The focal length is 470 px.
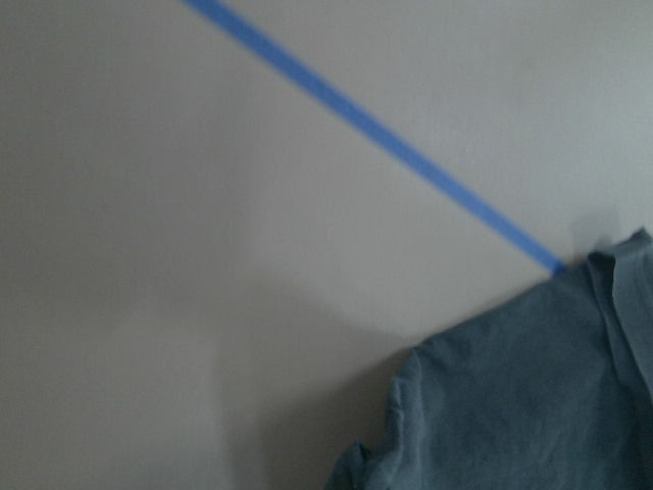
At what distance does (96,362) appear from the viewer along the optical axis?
185mm

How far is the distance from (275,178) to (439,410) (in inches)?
5.55

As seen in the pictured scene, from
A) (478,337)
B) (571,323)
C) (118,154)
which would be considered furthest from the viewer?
(571,323)

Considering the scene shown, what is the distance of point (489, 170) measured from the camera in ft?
0.841

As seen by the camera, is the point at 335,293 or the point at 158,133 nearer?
the point at 158,133

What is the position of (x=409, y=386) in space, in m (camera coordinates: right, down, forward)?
(0.040, 0.068, 0.232)

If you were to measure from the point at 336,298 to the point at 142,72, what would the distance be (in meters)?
0.127

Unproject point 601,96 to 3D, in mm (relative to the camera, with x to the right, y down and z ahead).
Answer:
(167, -92, 288)

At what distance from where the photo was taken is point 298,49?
215mm

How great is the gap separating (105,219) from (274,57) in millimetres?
101

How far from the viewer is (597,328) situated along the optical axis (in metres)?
0.276

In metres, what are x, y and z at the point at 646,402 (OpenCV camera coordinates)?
(0.192, 0.093, 0.283)

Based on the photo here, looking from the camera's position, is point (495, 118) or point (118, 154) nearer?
point (118, 154)

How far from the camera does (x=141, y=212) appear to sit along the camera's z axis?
0.626ft

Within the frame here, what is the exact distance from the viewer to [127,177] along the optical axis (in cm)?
18.9

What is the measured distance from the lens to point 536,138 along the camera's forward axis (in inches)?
10.55

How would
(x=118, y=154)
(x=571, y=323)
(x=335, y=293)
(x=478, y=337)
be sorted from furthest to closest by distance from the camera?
(x=571, y=323) > (x=478, y=337) > (x=335, y=293) > (x=118, y=154)

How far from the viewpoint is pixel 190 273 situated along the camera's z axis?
19.9 centimetres

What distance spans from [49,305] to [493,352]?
209mm

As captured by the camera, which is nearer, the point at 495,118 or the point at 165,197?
the point at 165,197

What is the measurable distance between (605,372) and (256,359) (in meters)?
0.210

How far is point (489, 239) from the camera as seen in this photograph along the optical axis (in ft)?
0.842

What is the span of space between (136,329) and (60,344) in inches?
1.07
